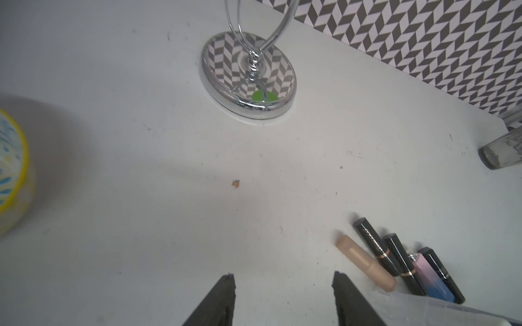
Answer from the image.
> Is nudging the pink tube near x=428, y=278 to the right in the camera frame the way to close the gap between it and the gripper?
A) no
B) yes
A
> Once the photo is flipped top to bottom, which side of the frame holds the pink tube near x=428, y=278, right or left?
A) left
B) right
B
